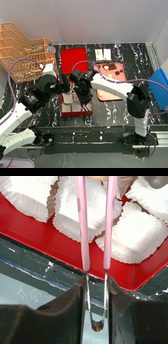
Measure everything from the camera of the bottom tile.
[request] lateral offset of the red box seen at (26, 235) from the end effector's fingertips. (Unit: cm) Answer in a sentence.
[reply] To line the gripper up with the red box seen at (26, 235), it needs to move 8.4 cm left.
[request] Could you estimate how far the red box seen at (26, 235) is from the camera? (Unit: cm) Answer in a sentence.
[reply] The scene depth at the red box seen at (26, 235) is 17.9 cm.
